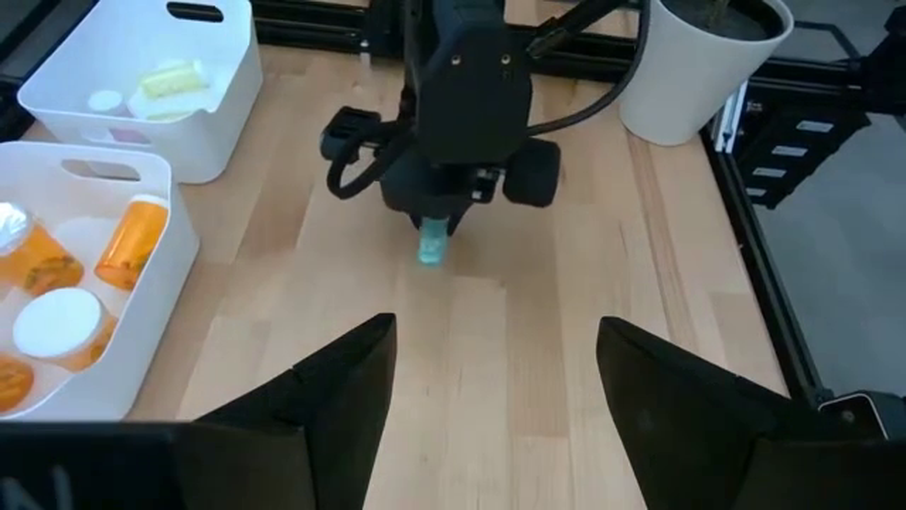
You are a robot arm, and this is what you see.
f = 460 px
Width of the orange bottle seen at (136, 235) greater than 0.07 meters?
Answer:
No.
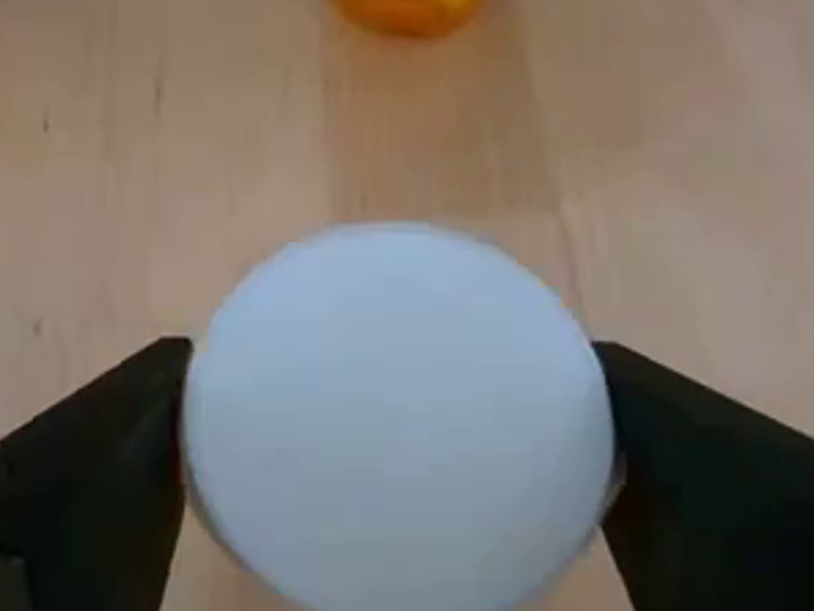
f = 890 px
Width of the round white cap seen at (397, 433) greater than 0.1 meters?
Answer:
No.
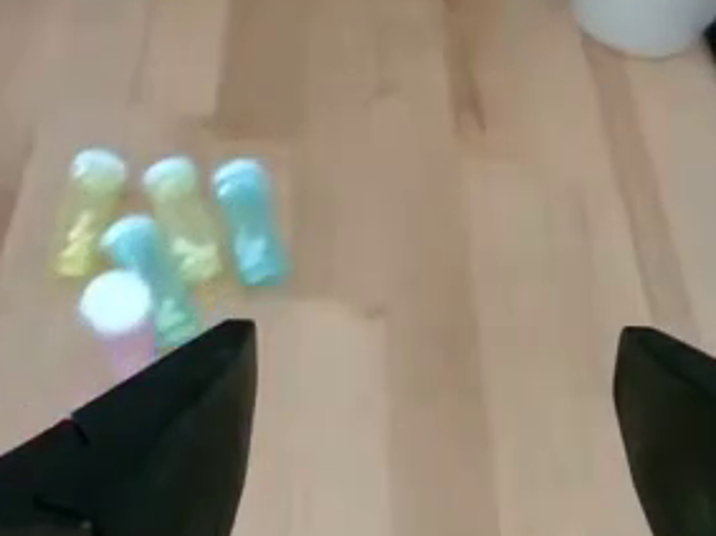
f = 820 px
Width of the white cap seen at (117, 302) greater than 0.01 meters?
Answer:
Yes.
